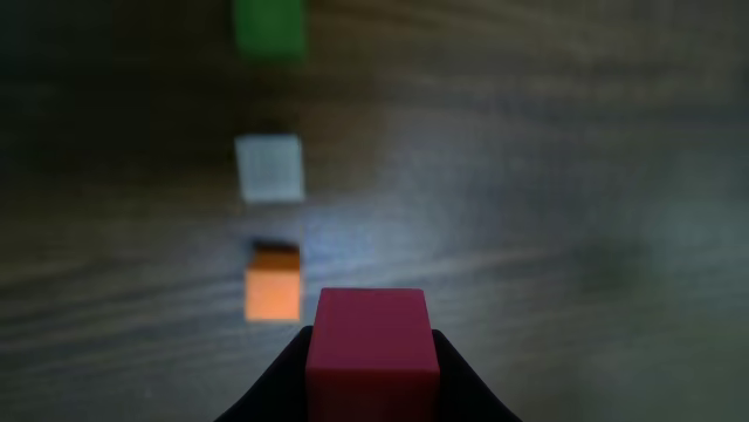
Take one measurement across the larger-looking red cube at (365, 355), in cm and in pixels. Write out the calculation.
Actual span ≈ 2.5 cm
Edges: (309, 355), (435, 355)
Apparent span = 435 - 309 = 126 px
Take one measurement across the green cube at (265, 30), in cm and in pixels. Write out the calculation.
Actual span ≈ 2.6 cm
Edges: (235, 30), (303, 30)
Apparent span = 303 - 235 = 68 px
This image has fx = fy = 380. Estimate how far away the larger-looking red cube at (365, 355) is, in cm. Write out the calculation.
Depth = focal length · actual span / apparent span = 380 · 2.5 / 126 = 7.5 cm
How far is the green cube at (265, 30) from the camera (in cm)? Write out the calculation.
Depth = focal length · actual span / apparent span = 380 · 2.6 / 68 = 14.5 cm
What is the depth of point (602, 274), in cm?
24.1
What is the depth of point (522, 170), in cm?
21.2
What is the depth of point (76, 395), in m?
0.202
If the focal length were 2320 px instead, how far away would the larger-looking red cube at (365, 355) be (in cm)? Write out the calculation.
Depth = focal length · actual span / apparent span = 2320 · 2.5 / 126 = 46.0 cm
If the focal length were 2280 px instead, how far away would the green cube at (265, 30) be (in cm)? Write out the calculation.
Depth = focal length · actual span / apparent span = 2280 · 2.6 / 68 = 87.2 cm
